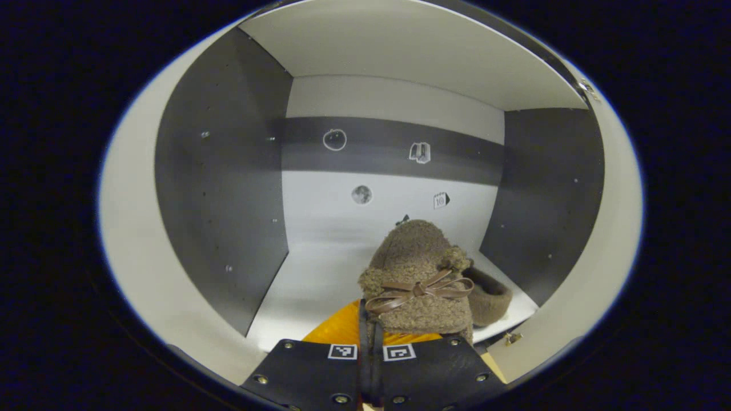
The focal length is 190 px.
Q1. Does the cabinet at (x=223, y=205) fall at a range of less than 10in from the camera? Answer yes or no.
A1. yes

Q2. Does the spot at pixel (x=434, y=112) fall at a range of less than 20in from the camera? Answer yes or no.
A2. yes

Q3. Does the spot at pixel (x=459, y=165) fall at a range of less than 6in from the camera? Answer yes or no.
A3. no

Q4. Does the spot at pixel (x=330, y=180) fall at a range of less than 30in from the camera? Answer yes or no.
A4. yes

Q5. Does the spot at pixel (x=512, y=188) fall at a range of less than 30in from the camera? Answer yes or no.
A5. yes

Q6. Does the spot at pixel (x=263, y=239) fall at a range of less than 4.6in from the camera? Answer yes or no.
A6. no

